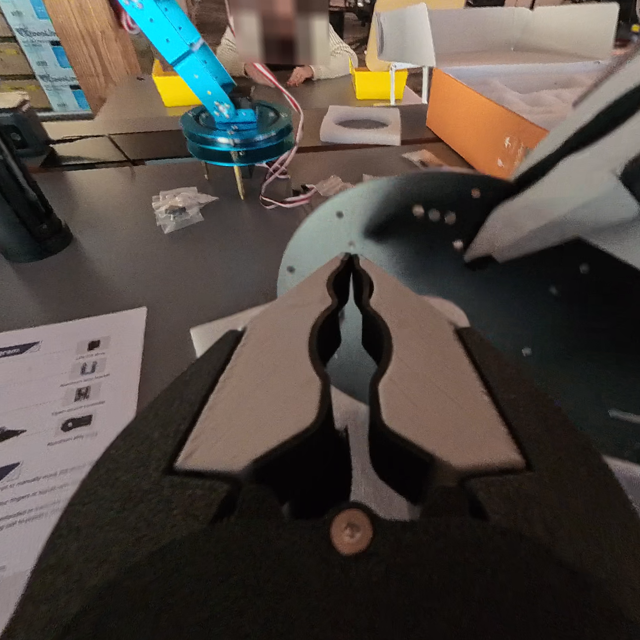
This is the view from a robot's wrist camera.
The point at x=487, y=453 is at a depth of 6.5 cm.
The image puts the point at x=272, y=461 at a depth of 6.8 cm.
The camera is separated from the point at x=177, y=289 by 33.0 cm.
